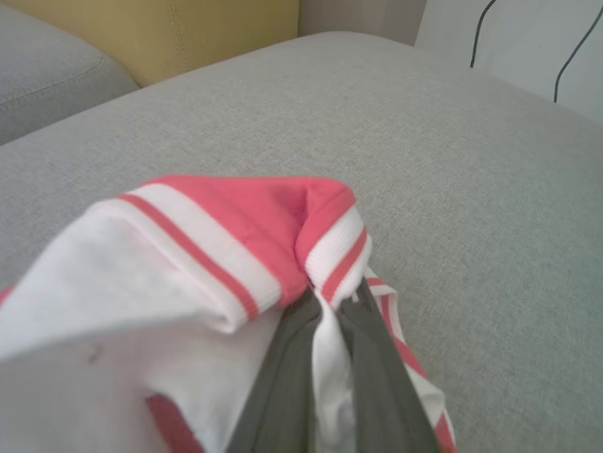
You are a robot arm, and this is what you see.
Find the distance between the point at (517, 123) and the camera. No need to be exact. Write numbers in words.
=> Thirty-three centimetres
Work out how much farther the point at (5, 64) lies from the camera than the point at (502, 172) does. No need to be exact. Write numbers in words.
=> Twelve centimetres
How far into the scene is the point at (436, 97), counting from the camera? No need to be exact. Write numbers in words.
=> Thirty-five centimetres
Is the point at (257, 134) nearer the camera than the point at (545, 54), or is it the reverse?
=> The point at (257, 134)
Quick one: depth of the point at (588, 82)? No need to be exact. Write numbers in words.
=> Fifty-seven centimetres
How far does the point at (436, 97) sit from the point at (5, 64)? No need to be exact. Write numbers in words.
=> Fifty-one centimetres
